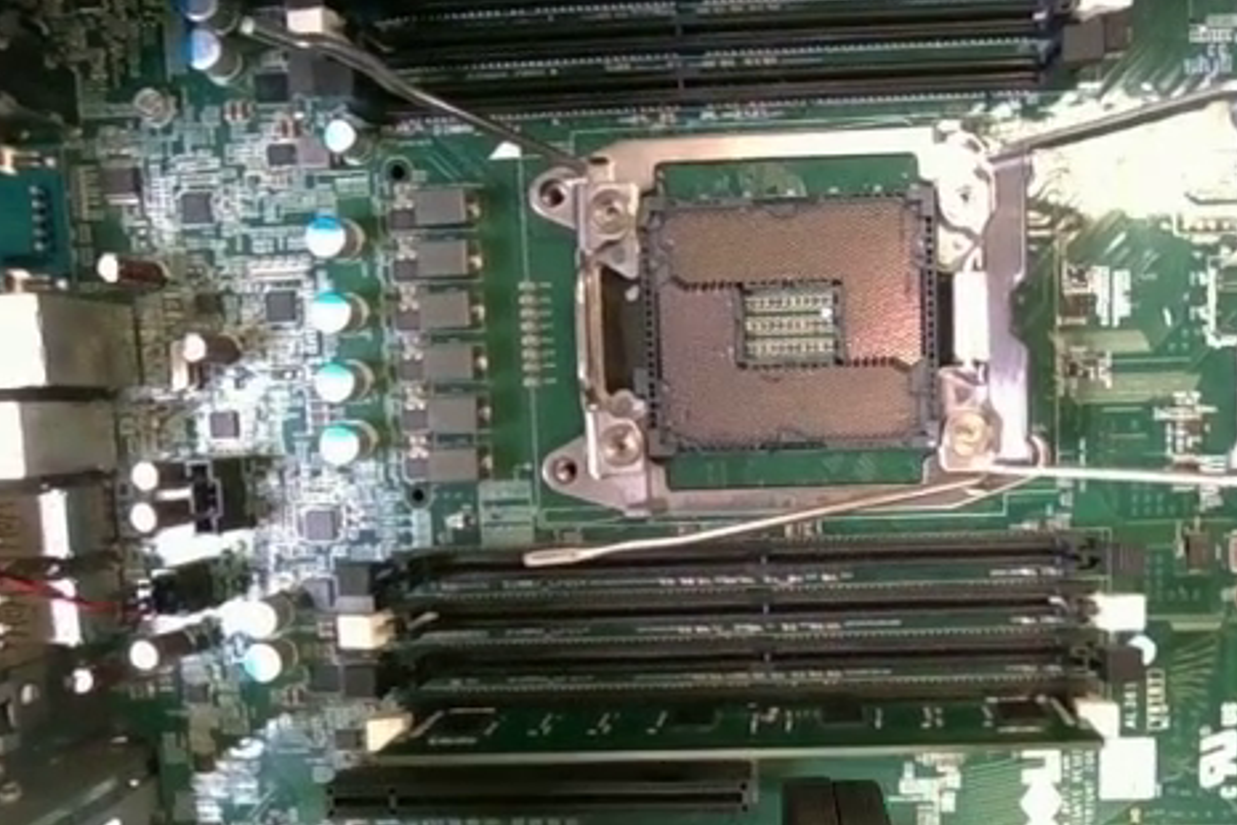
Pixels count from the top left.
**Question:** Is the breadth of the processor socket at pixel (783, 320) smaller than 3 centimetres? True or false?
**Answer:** False

